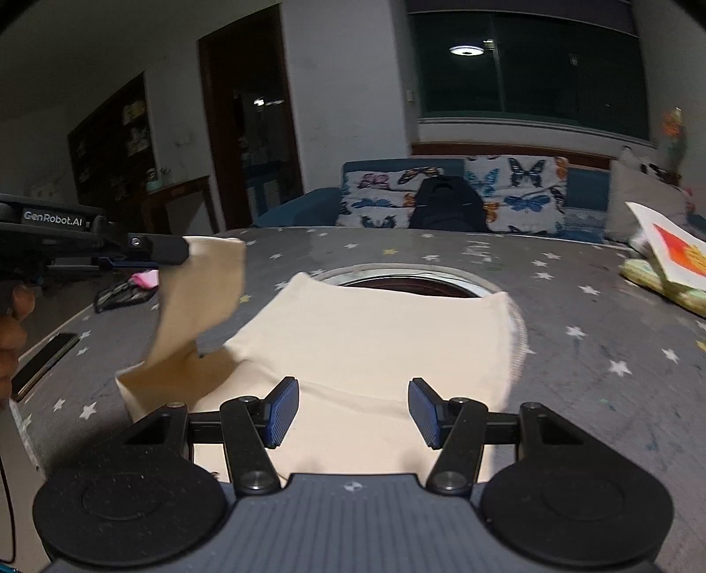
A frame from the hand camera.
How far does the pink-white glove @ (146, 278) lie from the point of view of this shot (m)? 0.524
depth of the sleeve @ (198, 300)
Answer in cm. 20.8
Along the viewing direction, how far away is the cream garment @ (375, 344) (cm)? 31.7
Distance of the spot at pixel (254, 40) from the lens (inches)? 81.7
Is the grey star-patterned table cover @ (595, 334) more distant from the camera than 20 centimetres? Yes.
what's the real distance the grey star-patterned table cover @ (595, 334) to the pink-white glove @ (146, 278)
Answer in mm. 696
